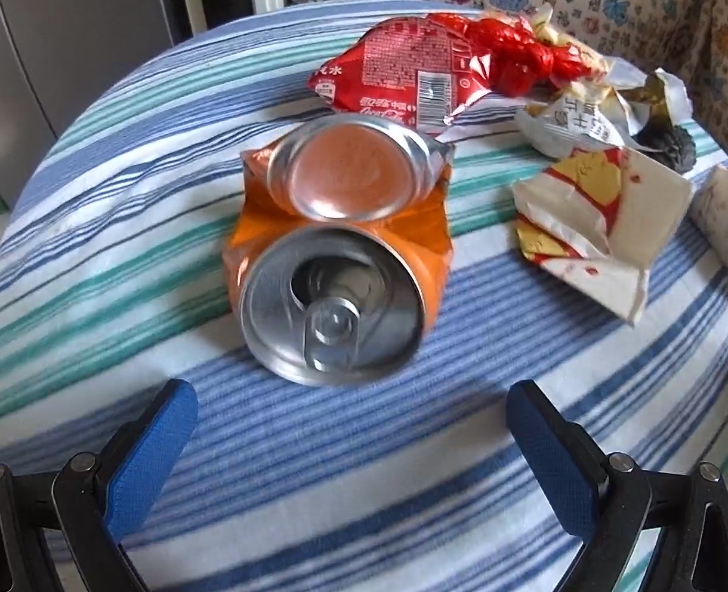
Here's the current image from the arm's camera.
Input: How far is the crushed orange can from me, looking through this camera?
Output: Maybe 4 inches.
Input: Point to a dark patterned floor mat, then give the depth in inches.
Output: There isn't a dark patterned floor mat in this view.
Input: what depth is the striped counter at x=354, y=480 at
Output: I'd estimate 4 inches.
Input: What's the camera's distance to point x=488, y=210?
Output: 6 inches.
Input: flattened red can visible? Yes or no?
Output: Yes.
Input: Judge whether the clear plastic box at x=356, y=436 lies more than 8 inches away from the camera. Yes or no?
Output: I don't see the clear plastic box anywhere in the frame.
Input: Now determine: point x=520, y=246 or point x=328, y=577, which is farther from the camera?
Output: Probably point x=520, y=246.
